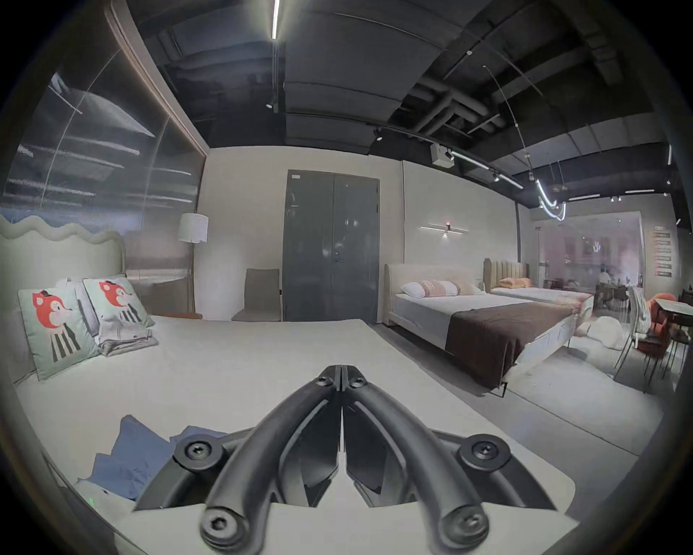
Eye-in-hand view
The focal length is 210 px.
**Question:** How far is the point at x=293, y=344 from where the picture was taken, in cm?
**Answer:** 94.3 cm

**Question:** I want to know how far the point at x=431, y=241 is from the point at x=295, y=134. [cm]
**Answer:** 278.0 cm

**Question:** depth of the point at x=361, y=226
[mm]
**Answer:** 3046 mm

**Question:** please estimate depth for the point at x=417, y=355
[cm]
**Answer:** 198.7 cm

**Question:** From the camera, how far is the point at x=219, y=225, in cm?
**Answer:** 251.9 cm

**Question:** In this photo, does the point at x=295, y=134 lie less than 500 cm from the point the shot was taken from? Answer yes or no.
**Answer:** yes

